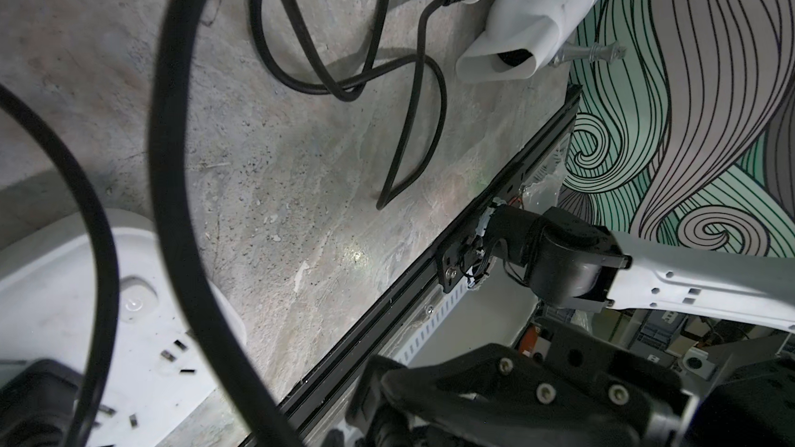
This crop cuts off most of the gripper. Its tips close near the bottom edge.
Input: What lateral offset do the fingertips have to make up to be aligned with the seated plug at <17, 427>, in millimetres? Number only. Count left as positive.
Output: 116
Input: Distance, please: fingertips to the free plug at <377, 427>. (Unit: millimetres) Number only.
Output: 5
